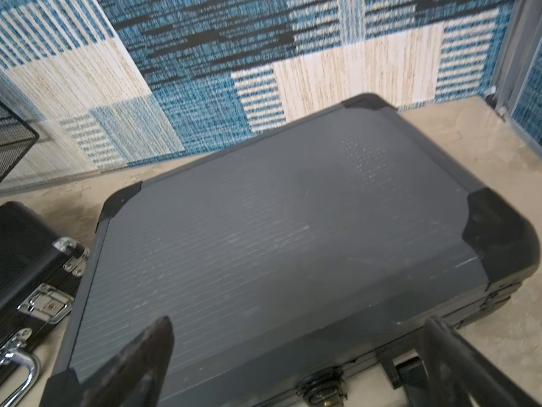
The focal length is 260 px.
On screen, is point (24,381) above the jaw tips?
No.
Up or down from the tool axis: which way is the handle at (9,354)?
Down.
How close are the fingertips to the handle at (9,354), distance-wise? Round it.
Around 34 centimetres.
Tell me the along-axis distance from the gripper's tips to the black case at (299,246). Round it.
Around 8 centimetres.
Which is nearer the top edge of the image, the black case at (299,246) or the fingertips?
The black case at (299,246).
